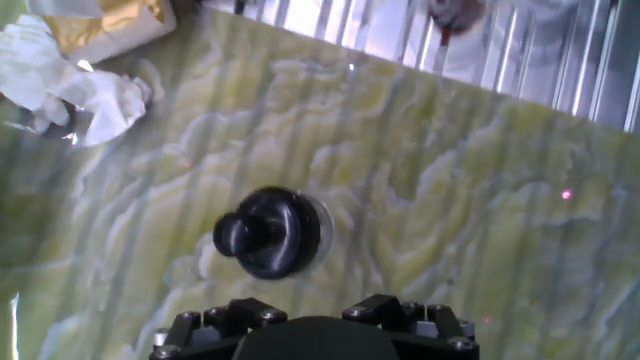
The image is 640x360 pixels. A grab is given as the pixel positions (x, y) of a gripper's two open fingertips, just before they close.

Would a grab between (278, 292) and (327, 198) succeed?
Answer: No

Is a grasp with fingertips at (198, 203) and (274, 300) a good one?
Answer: Yes

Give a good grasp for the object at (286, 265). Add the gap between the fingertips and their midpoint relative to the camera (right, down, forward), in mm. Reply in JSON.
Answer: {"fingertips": [[226, 272], [276, 172]], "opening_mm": 74, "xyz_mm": [-48, 31, 302]}

